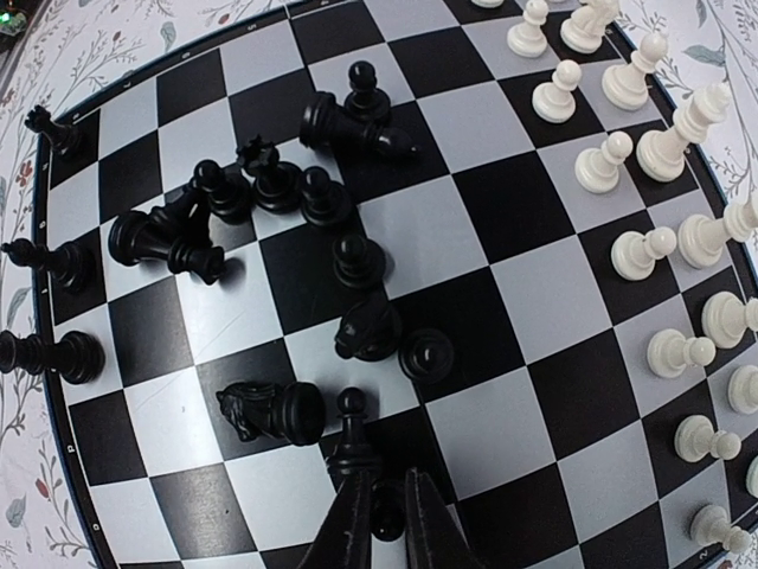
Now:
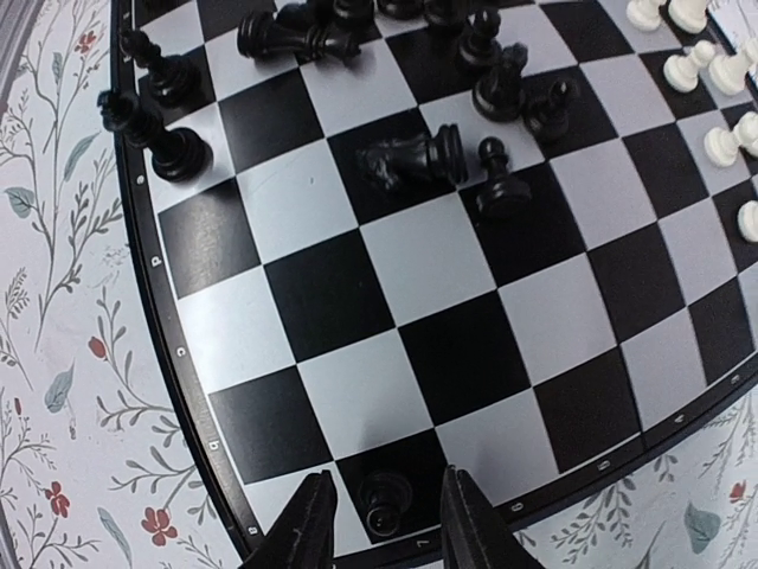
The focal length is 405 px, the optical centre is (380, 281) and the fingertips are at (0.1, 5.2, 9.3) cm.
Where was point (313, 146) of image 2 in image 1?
[184, 373]
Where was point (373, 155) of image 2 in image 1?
[227, 403]
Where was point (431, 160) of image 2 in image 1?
[273, 423]
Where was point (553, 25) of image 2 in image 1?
[464, 207]
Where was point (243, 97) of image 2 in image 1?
[128, 302]
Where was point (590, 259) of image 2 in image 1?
[460, 509]
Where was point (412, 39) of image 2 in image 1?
[287, 242]
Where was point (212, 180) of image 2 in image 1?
[106, 388]
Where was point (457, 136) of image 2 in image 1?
[298, 400]
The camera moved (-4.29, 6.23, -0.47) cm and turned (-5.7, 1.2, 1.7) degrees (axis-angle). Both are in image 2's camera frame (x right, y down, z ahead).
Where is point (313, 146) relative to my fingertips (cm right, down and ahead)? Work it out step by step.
In image 1: (184, 373)
Lens distortion: too large to triangulate
Estimated depth ≈ 12.2 cm
Right of the camera ≈ -2.1 cm
Down from the camera ≈ -4.3 cm
Offset = (right, down, depth) - fingertips = (-2.1, -4.3, 12.2) - (0.1, 5.2, 9.3) = (-2.2, -9.5, 2.9) cm
If I closed now, would that point be between the fingertips? no
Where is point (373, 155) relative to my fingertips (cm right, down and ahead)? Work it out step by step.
In image 1: (227, 403)
Lens distortion: large, but it mostly cancels out here
Corrected for the turn = (227, 403) rotated by (5.7, -1.2, -1.7) degrees = (224, 365)
Disparity in y = 365 - 155 = 210 px
Pixels from centre = 365 - 281 = 84 px
Depth = (focal length * move down - pixels from centre * move ahead) / disparity = (405 * 6.23 - 84 * (-0.47)) / 210 = (2523.15 - (-39.48)) / 210 = 2562.63 / 210 = 12.2 cm
Right of the camera = (x - centre x) * depth / focal length = (373 - 380) * 12.2 / 405 = -0.2 cm
Down from the camera = (y - centre y) * depth / focal length = (155 - 281) * 12.2 / 405 = -3.8 cm
Offset = (right, down, depth) - fingertips = (-0.2, -3.8, 12.2) - (0.1, 5.2, 9.3) = (-0.3, -9.0, 2.9) cm
If I closed now, would that point be between the fingertips? no
